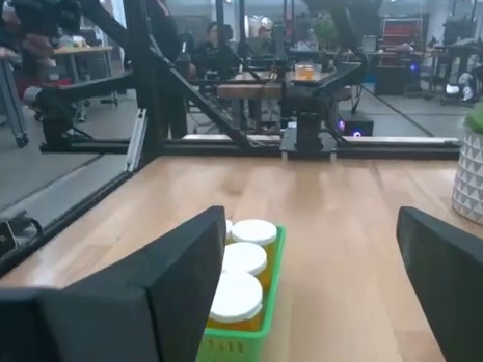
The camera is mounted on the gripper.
**Question:** Work out how far the gripper fingertips are from the white cap seen at (237, 299).
**Answer:** 16 centimeters.

**Question:** How far forward along the tool axis does the green basket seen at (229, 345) sit relative to the gripper's fingertips?
**Answer:** 8 centimeters.

**Question:** How much higher or lower than the tool line is the green basket, as seen by the wrist camera?
**Answer:** Down: 14 centimeters.

**Question:** Fingertips to the pill bottle seen at (256, 231), what's the distance?
**Answer:** 23 centimeters.

**Question:** is the gripper right of the green basket
(Y/N)
**Answer:** Y.

